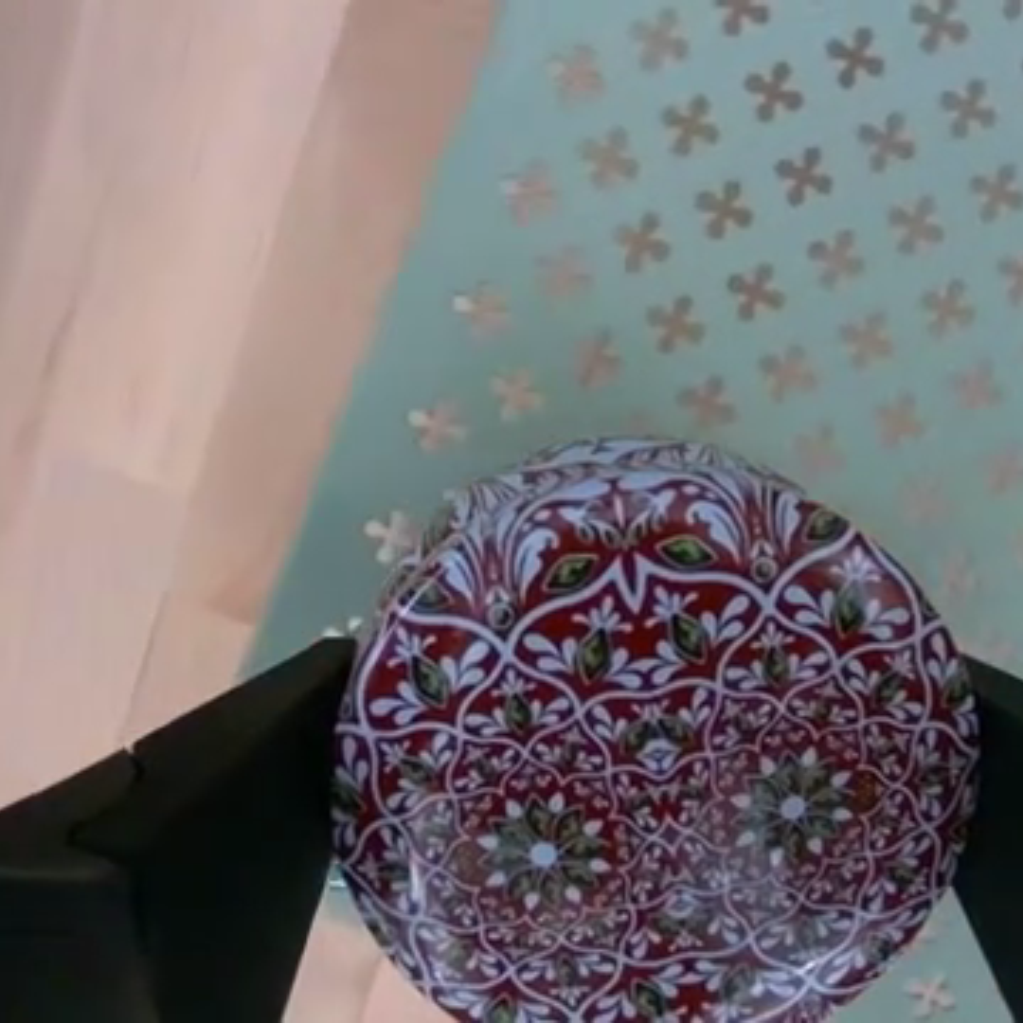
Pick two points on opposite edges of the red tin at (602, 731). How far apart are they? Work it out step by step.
Real span ≈ 6.0 cm
Opposite edges: (336, 731), (978, 731)
Span in the image = 978 - 336 = 642 px
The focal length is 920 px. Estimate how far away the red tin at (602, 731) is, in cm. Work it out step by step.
Depth = focal length · real span / span in the image = 920 · 6.0 / 642 = 8.6 cm
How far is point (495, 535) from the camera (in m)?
0.09
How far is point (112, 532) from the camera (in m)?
0.26
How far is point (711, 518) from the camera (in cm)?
8.5
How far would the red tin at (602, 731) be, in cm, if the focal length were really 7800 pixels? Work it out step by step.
Depth = focal length · real span / span in the image = 7800 · 6.0 / 642 = 72.9 cm
